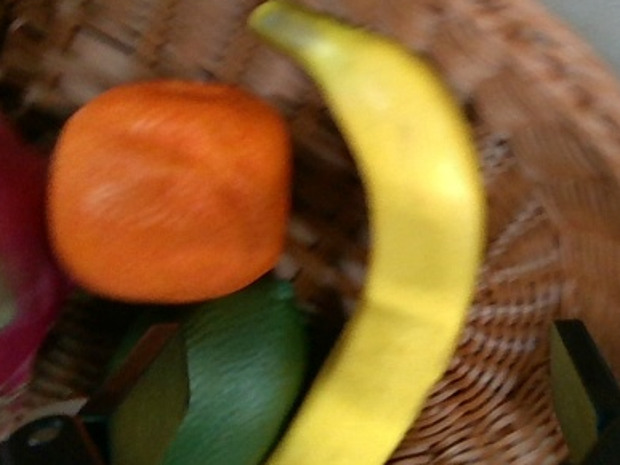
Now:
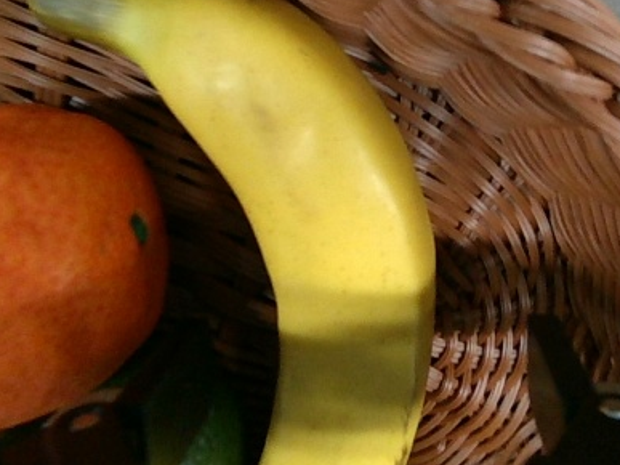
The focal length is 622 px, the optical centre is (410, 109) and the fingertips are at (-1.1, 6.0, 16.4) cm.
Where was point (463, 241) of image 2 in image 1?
[495, 251]
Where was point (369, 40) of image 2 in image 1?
[473, 97]
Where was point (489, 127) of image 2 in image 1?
[535, 174]
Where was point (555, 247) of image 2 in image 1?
[558, 270]
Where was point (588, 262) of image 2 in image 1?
[579, 282]
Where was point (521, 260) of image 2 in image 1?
[531, 275]
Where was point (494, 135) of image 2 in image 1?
[536, 180]
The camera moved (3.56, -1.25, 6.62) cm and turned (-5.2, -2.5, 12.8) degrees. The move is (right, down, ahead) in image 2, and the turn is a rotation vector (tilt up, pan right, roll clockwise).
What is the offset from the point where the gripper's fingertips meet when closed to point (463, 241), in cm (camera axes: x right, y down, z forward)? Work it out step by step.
Match in image 1: (495, 251)
Lens distortion: small
Corrected for the turn = (495, 251) rotated by (5.2, 2.5, -12.8) degrees = (544, 169)
Shift in x = 544 - 463 = 81 px
Pixels from centre = 544 - 410 = 134 px
Depth = (focal length × move right - pixels from centre × move ahead) / shift = (622 × 3.56 - 134 × 6.62) / 81 = (2214.32 - 887.08) / 81 = 1327.24 / 81 = 16.4 cm
Right of the camera = (x - centre x) × depth / focal length = (463 - 410) × 16.4 / 622 = 1.4 cm
Down from the camera = (y - centre y) × depth / focal length = (241 - 109) × 16.4 / 622 = 3.5 cm
Offset = (right, down, depth) - fingertips = (1.4, 3.5, 16.4) - (-1.1, 6.0, 16.4) = (2.5, -2.5, 0.0) cm
Is that point where the fingertips would close? no
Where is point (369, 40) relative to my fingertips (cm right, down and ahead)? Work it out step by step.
Match in image 1: (473, 97)
Lens distortion: small
Corrected for the turn = (473, 97) rotated by (5.2, 2.5, -12.8) degrees = (490, 24)
Shift in x = 490 - 369 = 121 px
Pixels from centre = 490 - 410 = 80 px
Depth = (focal length × move right - pixels from centre × move ahead) / shift = (622 × 3.56 - 80 × 6.62) / 121 = (2214.32 - 529.6) / 121 = 1684.72 / 121 = 13.9 cm
Right of the camera = (x - centre x) × depth / focal length = (369 - 410) × 13.9 / 622 = -0.9 cm
Down from the camera = (y - centre y) × depth / focal length = (40 - 109) × 13.9 / 622 = -1.5 cm
Offset = (right, down, depth) - fingertips = (-0.9, -1.5, 13.9) - (-1.1, 6.0, 16.4) = (0.2, -7.5, -2.5) cm
Is that point where the fingertips would close? no
